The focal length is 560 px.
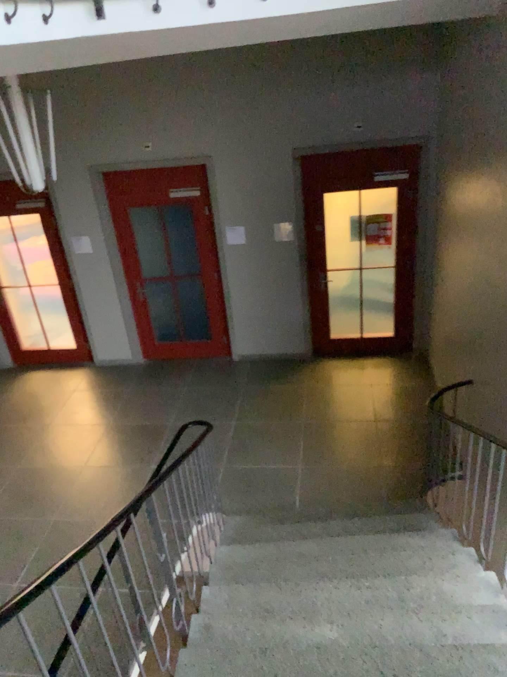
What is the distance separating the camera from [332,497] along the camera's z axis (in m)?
4.68

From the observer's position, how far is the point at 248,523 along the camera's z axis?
426 cm

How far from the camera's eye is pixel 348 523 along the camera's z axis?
13.6ft

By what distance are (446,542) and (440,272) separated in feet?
7.02

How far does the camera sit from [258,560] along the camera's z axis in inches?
139

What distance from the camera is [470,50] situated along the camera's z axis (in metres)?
3.84

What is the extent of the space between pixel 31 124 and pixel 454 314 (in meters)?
3.54

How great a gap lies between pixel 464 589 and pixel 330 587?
0.72m

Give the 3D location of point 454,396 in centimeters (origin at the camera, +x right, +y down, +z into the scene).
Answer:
(172, 56, 481)

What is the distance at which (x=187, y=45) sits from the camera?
306 centimetres

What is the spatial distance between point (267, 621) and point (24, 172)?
328 cm

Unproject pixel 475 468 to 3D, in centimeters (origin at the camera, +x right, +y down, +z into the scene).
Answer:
(174, 107, 442)

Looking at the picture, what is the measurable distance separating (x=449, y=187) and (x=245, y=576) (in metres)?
3.19

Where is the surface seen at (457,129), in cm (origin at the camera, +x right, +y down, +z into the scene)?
(151, -148, 416)

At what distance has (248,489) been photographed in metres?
4.90

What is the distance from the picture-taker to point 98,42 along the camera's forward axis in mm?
2863

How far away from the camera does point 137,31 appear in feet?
9.29
